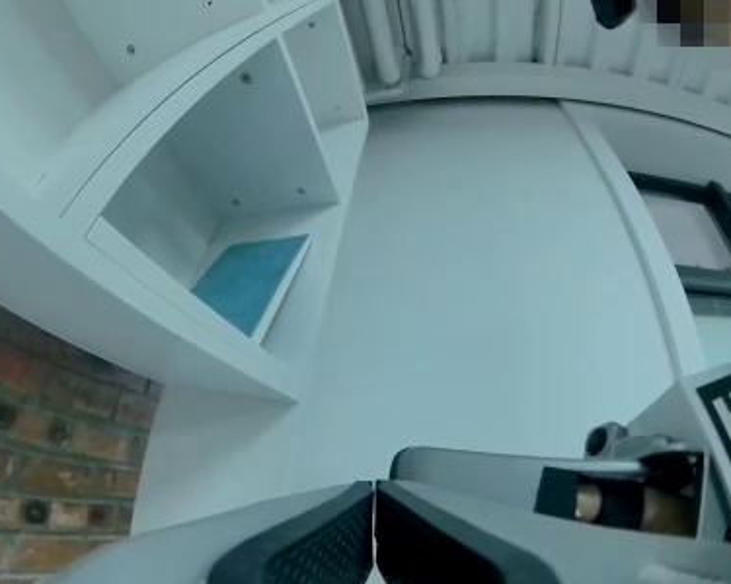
the surface at <332, 468> vs the surface at <279, 127> nearer - the surface at <279, 127>
the surface at <402, 193> camera depth - 996 mm
far object the surface at <349, 538> vs the surface at <579, 172> - the surface at <579, 172>
camera range to the surface at <162, 199> - 416 mm
measured distance the surface at <279, 127> to the surface at <579, 172> - 1063 mm
d(the surface at <162, 199>, the surface at <332, 468>) - 603 mm
camera range to the surface at <285, 215> - 505 mm
